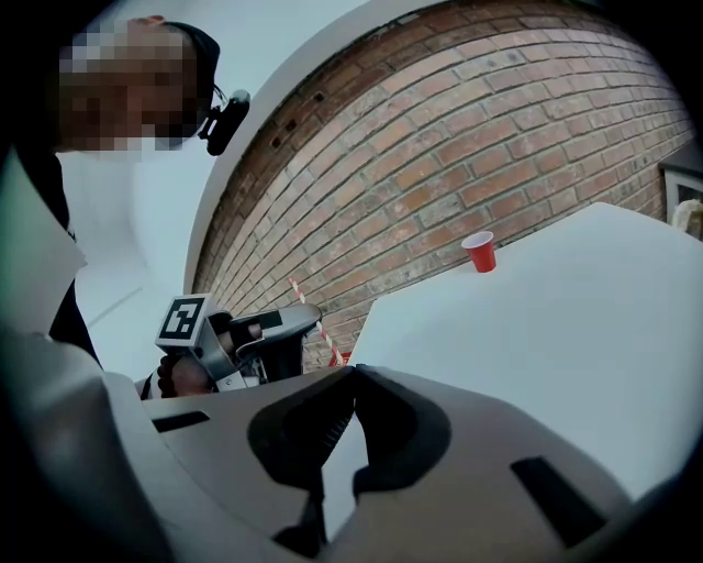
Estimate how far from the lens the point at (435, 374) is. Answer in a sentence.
The range from the camera to the point at (435, 374) is 23.4 cm.

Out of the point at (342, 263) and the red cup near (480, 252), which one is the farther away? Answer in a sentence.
From the camera's viewpoint, the farther of the point at (342, 263) and the red cup near (480, 252) is the point at (342, 263).

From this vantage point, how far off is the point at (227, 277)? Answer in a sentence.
The distance between the lens and the point at (227, 277) is 90.8 cm.

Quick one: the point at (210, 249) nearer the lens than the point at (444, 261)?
No

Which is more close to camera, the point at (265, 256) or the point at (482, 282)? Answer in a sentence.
Of the point at (265, 256) and the point at (482, 282), the shallower in depth is the point at (482, 282).

